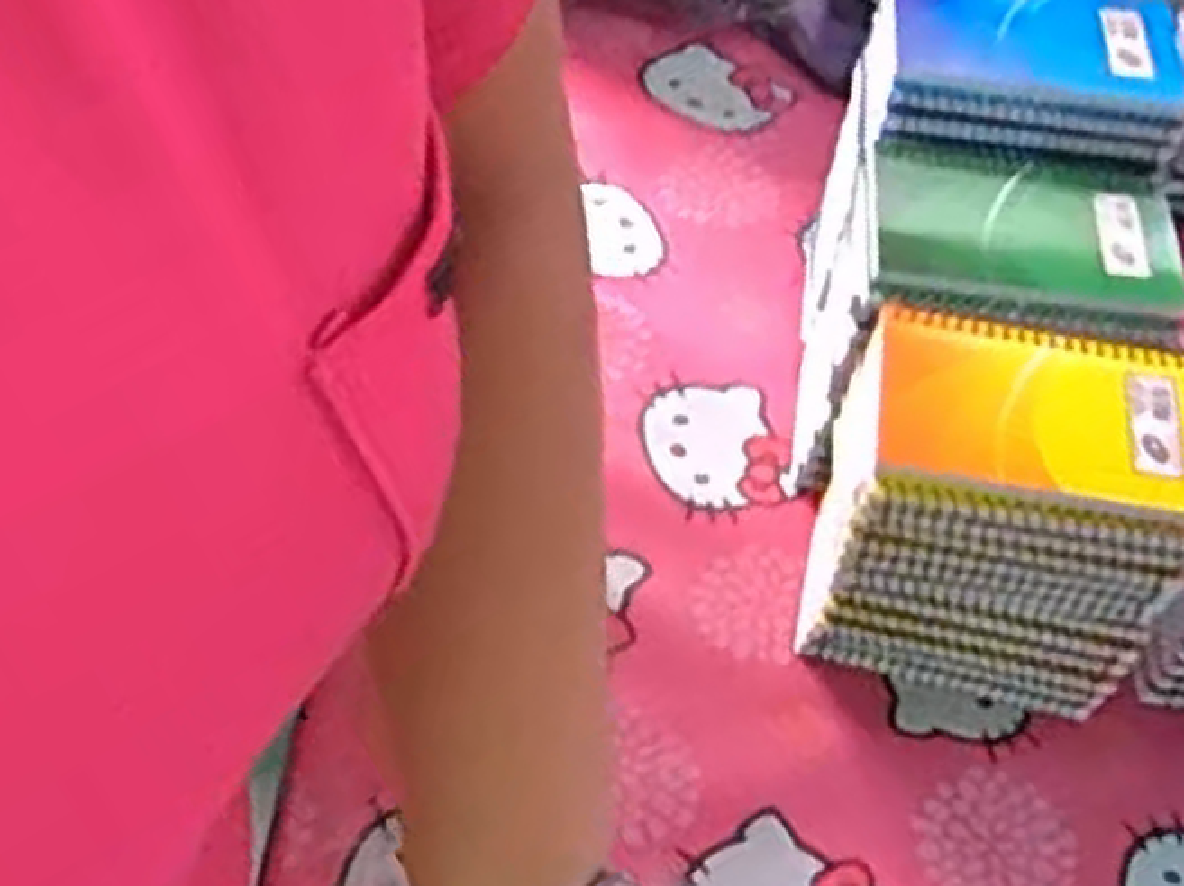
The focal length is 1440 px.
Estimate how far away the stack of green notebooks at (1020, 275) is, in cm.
67.4
